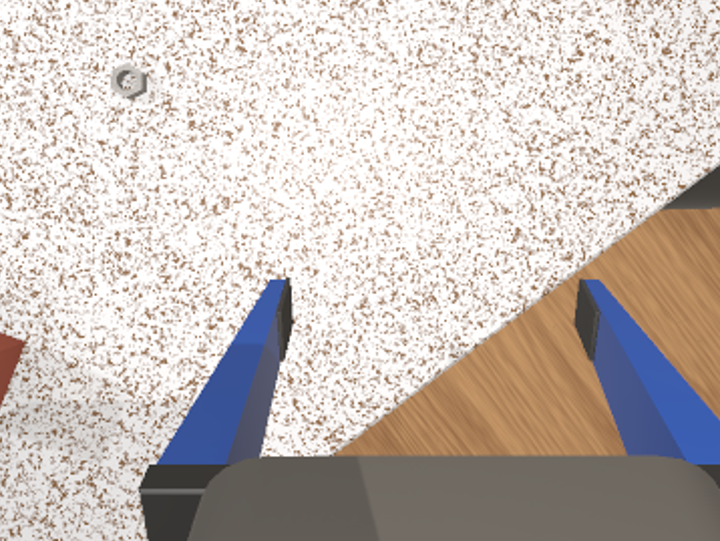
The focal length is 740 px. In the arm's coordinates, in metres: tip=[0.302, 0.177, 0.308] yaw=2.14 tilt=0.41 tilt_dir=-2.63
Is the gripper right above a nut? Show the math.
Nut: at (121, 75)
Where the gripper would land: (402, 254)
Gap right in the picture: about -0.149 m
Gap up in the picture: about 0.095 m
Picture right, in the arm's axes = (cos(yaw), sin(yaw)) = (cos(2.14), sin(2.14)) = (-0.539, 0.842)
Picture up, in the arm's axes = (-sin(yaw), cos(yaw)) = (-0.842, -0.539)
Move = gap right * picture right + gap up * picture up = -0.149 * (-0.539, 0.842) + 0.095 * (-0.842, -0.539) = (0.000, -0.177) m
Target = tip + move = (0.302, 0.177) + (0.000, -0.177) = (0.302, 0.000) m
Distance to move = sqrt(0.000^2 + (-0.177)^2) = 0.177 m
Lined up (within 0.02 m)? 0.177 >= 0.02, so no
